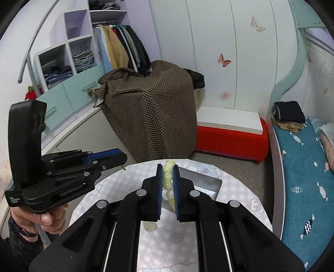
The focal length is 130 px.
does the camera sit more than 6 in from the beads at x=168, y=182 nope
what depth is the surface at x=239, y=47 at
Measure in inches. 30.8 in
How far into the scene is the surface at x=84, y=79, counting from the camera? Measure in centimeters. 72.8 cm
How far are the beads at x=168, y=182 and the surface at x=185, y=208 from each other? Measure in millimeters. 54 mm
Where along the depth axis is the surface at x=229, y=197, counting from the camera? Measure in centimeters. 27.5 cm
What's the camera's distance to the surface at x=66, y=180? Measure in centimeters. 8.8 cm
